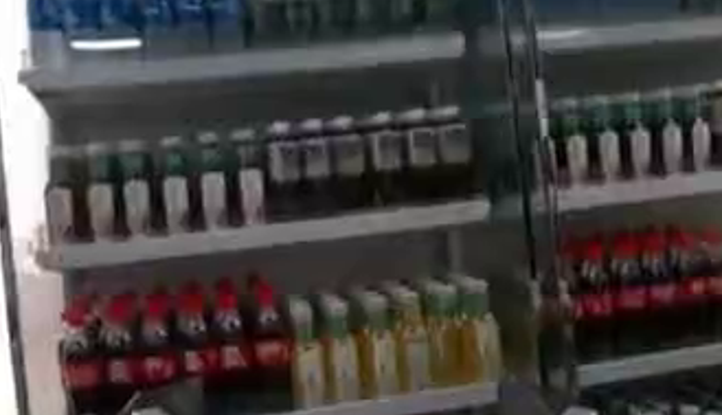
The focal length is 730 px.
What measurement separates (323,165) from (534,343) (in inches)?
20.92

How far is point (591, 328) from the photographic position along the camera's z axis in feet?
5.015

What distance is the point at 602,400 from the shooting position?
167.7 centimetres

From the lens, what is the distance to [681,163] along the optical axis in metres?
1.641

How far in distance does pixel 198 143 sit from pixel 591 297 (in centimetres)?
85.8

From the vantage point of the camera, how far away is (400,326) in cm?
144.8

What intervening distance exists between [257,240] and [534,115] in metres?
0.571

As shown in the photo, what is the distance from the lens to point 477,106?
4.966 feet

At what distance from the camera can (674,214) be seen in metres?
1.916

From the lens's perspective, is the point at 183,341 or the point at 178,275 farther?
the point at 178,275

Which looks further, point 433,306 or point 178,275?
point 178,275

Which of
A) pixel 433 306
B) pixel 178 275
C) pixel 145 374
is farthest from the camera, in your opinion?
pixel 178 275

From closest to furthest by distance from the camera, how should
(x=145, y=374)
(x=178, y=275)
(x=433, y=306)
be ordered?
(x=145, y=374) < (x=433, y=306) < (x=178, y=275)

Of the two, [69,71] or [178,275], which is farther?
[178,275]

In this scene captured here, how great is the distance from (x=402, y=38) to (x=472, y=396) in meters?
0.746

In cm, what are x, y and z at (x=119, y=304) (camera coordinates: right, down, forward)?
(-48.5, 19.3, 141.6)

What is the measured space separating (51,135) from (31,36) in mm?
345

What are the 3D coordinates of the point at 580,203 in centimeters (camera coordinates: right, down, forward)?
(44.9, -0.9, 153.2)

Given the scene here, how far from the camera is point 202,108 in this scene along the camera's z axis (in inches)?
64.15

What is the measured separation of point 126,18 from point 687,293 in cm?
128.9

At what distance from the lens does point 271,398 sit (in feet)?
4.567

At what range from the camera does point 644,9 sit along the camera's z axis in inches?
66.03

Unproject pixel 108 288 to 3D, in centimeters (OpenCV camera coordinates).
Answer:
(-57.7, 18.5, 161.2)
